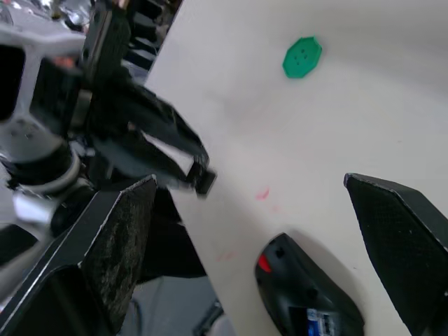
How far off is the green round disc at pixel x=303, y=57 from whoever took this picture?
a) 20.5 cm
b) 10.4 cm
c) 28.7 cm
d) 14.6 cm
c) 28.7 cm

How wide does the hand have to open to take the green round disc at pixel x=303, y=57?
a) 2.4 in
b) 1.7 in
b) 1.7 in

